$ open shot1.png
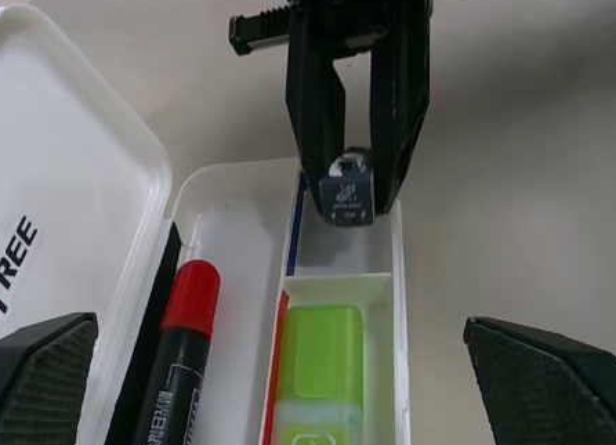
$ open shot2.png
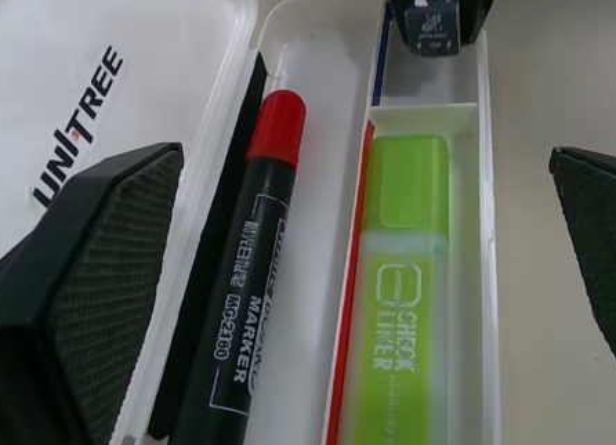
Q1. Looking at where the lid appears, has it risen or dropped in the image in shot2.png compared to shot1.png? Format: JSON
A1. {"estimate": "risen"}

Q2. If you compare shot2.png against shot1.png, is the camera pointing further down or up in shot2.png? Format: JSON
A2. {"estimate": "down"}

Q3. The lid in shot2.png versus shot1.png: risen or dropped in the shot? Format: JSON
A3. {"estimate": "risen"}

